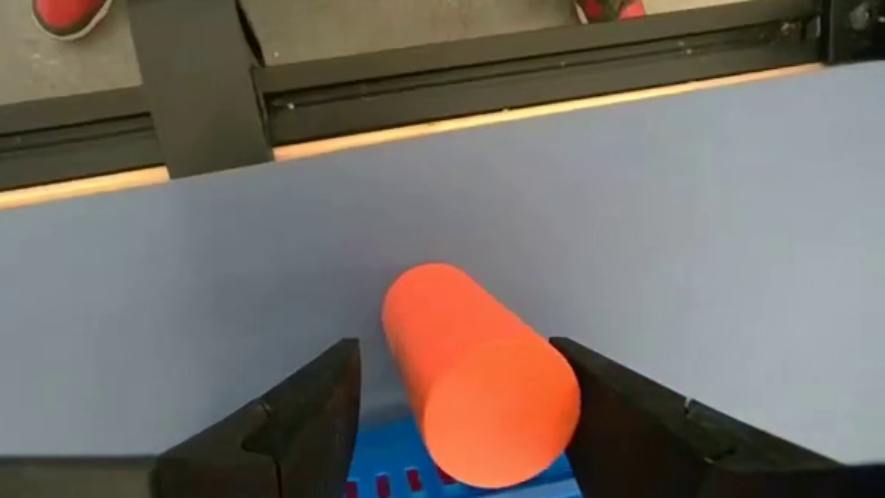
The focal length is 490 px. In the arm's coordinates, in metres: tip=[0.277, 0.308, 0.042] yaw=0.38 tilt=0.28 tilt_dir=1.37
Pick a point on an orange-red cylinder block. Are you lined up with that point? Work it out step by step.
Orange-red cylinder block: pixel (478, 369)
Where the gripper would land: (453, 353)
Gap right in the picture: about -0.003 m
Gap up in the picture: about 0.006 m, after correcting for the viewing angle (in raw pixels, the point is below the landing spot)
Picture right, in the arm's axes = (cos(yaw), sin(yaw)) = (cos(0.38), sin(0.38)) = (0.929, 0.371)
Picture up, in the arm's axes = (-sin(yaw), cos(yaw)) = (-0.371, 0.929)
Move = gap right * picture right + gap up * picture up = -0.003 * (0.929, 0.371) + 0.006 * (-0.371, 0.929) = (-0.005, 0.004) m
Target = tip + move = (0.277, 0.308) + (-0.005, 0.004) = (0.272, 0.312) m
Length of the move = sqrt((-0.005)^2 + 0.004^2) = 0.006 m
Lined up (within 0.02 m)? 0.006 < 0.02, so yes
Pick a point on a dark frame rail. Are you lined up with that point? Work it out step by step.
Dark frame rail: pixel (525, 68)
Where the gripper would land: (453, 353)
Gap right in the picture: about 0.028 m
Gap up in the picture: about 0.072 m
Picture right, in the arm's axes = (cos(yaw), sin(yaw)) = (cos(0.38), sin(0.38)) = (0.929, 0.371)
Picture up, in the arm's axes = (-sin(yaw), cos(yaw)) = (-0.371, 0.929)
Move = gap right * picture right + gap up * picture up = 0.028 * (0.929, 0.371) + 0.072 * (-0.371, 0.929) = (-0.001, 0.077) m
Target = tip + move = (0.277, 0.308) + (-0.001, 0.077) = (0.276, 0.385) m
Length of the move = sqrt((-0.001)^2 + 0.077^2) = 0.077 m
Lined up (within 0.02 m)? 0.077 >= 0.02, so no
